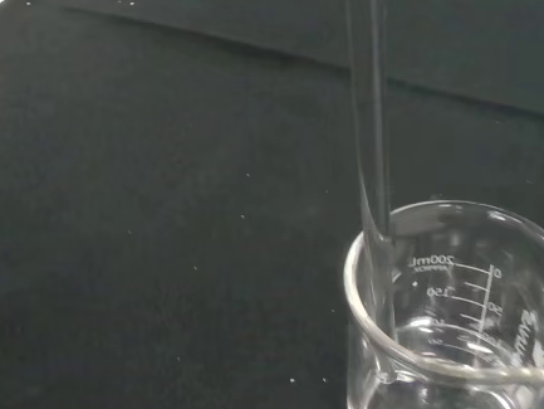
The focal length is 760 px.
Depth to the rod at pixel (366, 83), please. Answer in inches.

Around 18.1 in

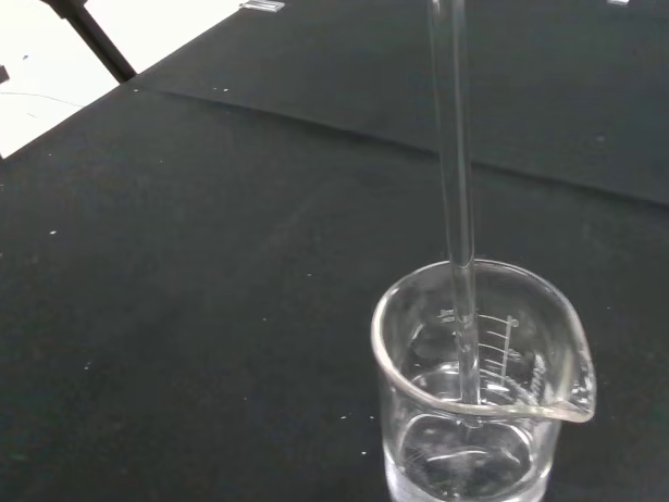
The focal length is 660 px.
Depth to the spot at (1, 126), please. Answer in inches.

Around 80.2 in

